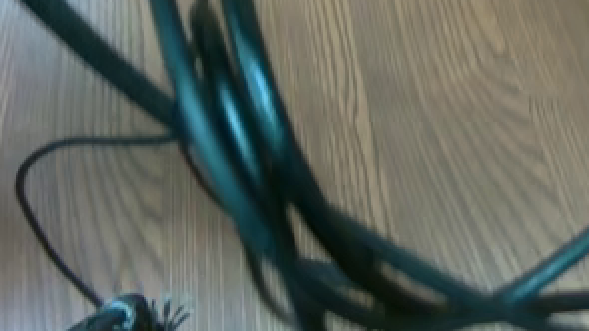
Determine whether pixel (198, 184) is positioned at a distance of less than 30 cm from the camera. no
